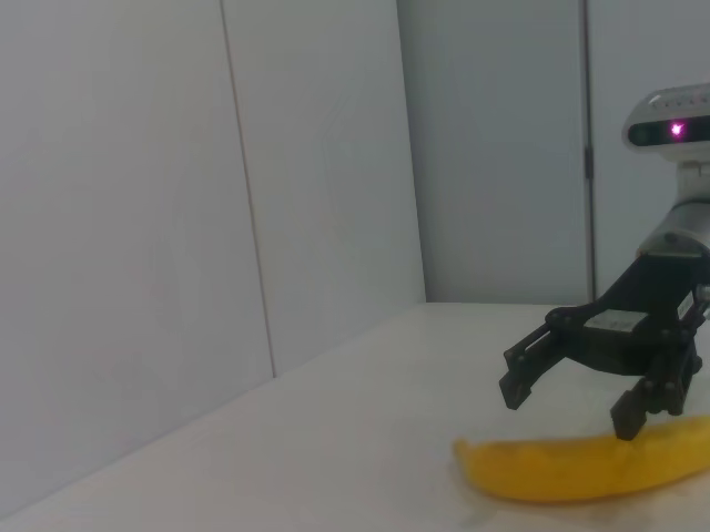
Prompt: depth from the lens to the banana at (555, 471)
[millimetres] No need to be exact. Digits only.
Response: 423

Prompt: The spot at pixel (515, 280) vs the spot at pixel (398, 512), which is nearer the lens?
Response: spot at pixel (398, 512)

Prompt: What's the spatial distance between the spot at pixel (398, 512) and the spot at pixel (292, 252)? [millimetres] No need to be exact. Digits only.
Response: 377

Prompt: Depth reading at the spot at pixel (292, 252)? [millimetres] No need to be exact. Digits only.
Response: 758

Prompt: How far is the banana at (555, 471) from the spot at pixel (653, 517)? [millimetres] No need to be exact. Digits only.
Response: 60

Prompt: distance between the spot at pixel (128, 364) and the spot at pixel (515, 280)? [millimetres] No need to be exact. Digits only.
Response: 598

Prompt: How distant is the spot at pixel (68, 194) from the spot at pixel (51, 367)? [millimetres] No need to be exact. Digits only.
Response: 132

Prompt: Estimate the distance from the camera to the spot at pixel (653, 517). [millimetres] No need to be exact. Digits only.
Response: 404

